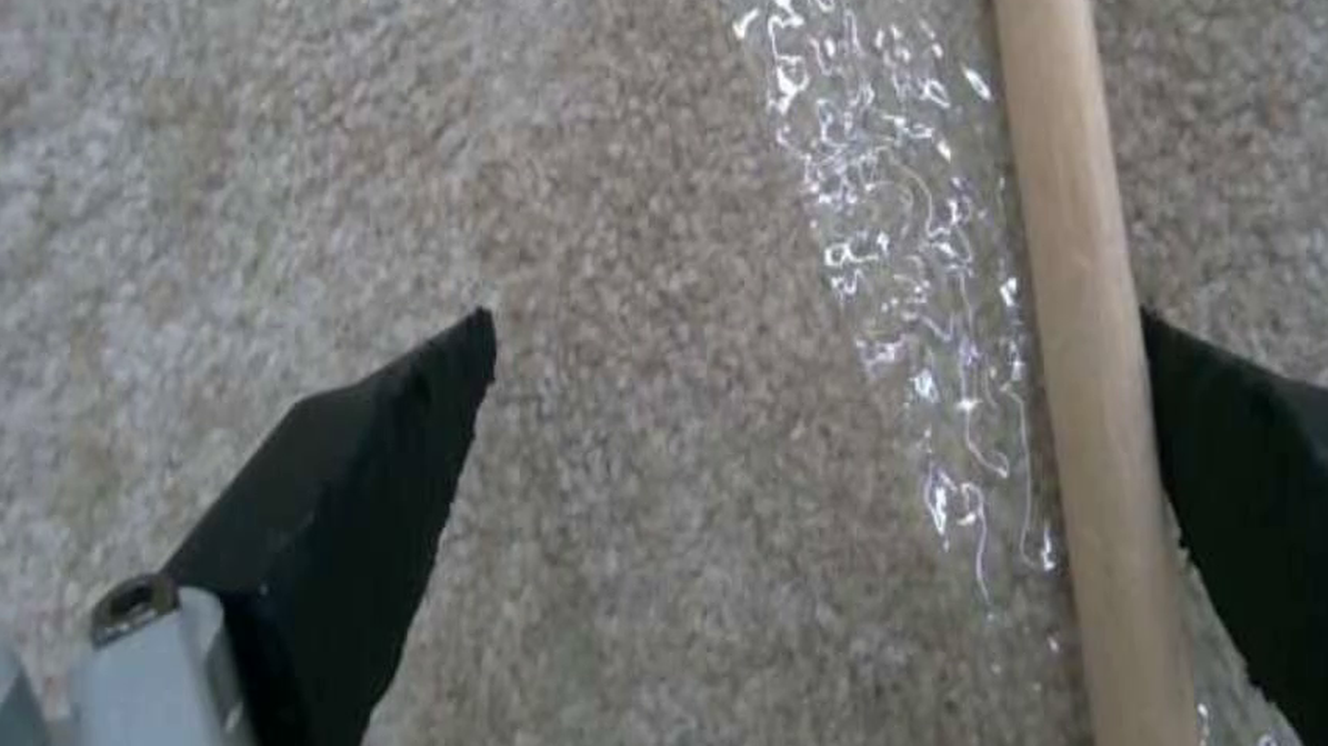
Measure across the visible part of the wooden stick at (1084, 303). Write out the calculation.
Actual size: about 1.4 cm
Edge pixels: (1036, 310), (1135, 297)
Size in pixels = sqrt((1135 - 1036)^2 + (310 - 297)^2) = 100 px
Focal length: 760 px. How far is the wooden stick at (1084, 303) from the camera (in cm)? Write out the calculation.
Depth = focal length * actual size / size in pixels = 760 * 1.4 / 100 = 10.6 cm
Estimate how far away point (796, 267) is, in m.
0.120
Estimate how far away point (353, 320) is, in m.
0.125
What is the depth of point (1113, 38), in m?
0.123
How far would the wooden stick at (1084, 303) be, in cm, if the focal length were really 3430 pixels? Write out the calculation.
Depth = focal length * actual size / size in pixels = 3430 * 1.4 / 100 = 48.0 cm
